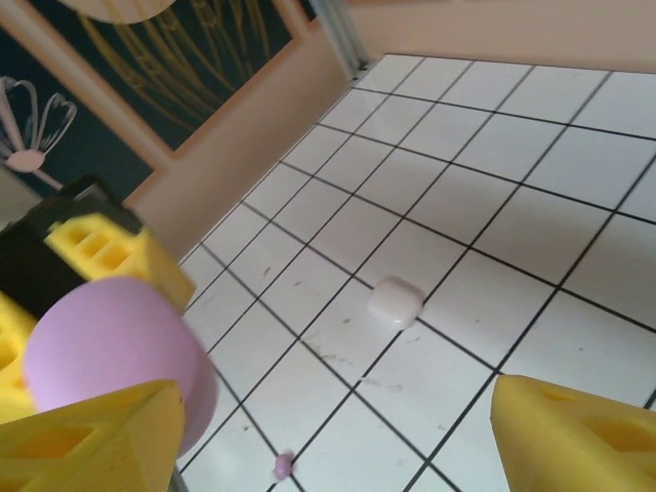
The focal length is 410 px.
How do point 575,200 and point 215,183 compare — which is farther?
point 215,183

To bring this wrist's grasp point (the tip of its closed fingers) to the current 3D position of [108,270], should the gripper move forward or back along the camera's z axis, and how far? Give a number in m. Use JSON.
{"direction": "forward", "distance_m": 0.049}

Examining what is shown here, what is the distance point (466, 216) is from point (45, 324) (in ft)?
1.436

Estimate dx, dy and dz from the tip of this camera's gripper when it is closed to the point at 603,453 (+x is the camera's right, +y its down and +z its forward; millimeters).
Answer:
(38, -5, -34)

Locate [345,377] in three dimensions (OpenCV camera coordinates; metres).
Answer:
(0.019, 0.134, 0.426)

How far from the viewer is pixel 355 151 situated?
2.112 ft

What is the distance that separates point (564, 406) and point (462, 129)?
54.5 cm

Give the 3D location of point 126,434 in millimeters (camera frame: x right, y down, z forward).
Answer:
(-35, 32, 70)

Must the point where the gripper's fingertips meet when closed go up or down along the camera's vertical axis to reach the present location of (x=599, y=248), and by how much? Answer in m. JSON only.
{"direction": "up", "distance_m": 0.036}

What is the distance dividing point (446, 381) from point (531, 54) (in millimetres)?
477

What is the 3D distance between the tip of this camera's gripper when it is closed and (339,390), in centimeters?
34.6

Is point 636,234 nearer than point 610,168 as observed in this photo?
Yes

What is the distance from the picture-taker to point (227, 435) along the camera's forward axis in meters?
0.451

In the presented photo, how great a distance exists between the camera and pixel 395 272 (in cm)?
47.5

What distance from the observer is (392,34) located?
730mm

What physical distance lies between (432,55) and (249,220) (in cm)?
42.6

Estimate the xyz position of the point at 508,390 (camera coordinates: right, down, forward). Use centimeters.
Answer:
(3.8, 2.9, 8.4)

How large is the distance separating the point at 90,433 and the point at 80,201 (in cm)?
12.7

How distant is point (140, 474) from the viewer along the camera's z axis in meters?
0.075

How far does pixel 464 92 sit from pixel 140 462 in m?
0.642

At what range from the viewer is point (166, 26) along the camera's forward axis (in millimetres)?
616

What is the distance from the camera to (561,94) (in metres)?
0.513

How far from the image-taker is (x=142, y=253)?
0.143 meters

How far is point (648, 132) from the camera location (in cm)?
42.8

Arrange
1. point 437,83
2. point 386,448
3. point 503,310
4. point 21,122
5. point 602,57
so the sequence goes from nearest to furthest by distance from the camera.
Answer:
point 386,448
point 503,310
point 602,57
point 21,122
point 437,83

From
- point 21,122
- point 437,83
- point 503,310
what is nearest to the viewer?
point 503,310

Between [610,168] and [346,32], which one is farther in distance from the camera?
[346,32]
